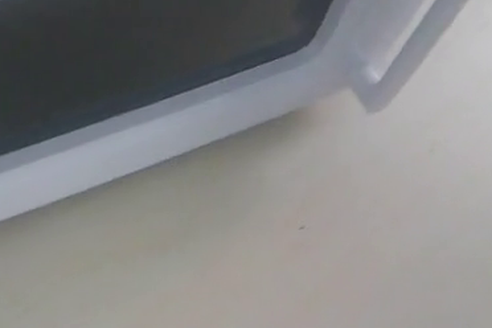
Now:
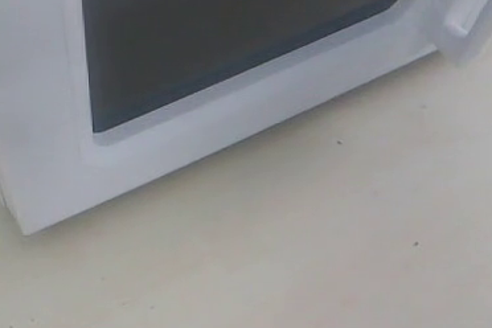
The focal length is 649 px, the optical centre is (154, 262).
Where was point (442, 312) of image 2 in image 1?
[327, 298]
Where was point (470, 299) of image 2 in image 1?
[351, 283]
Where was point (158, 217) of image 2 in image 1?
[49, 225]
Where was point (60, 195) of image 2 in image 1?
out of view
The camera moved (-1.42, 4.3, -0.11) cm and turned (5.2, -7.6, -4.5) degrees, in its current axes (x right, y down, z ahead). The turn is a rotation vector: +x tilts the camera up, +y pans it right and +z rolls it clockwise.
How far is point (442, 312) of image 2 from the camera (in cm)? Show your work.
Match in image 1: (327, 298)
Lens distortion: small
With the camera's turn undone = (327, 298) rotated by (-5.2, 7.6, 4.5) degrees = (420, 378)
Parallax in y = 378 - 312 = 66 px
Pixels from centre = 378 - 262 = 116 px
Depth = (focal length * move down - pixels from centre * move ahead) / parallax = (649 * 4.3 - 116 * (-0.11)) / 66 = (2790.7 - (-12.76)) / 66 = 2803.46 / 66 = 42.5 cm
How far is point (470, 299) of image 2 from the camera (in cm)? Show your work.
Match in image 1: (351, 283)
Lens distortion: small
With the camera's turn undone = (351, 283) rotated by (-5.2, 7.6, 4.5) degrees = (447, 365)
Parallax in y = 365 - 299 = 66 px
Pixels from centre = 365 - 262 = 103 px
Depth = (focal length * move down - pixels from centre * move ahead) / parallax = (649 * 4.3 - 103 * (-0.11)) / 66 = (2790.7 - (-11.33)) / 66 = 2802.03 / 66 = 42.5 cm
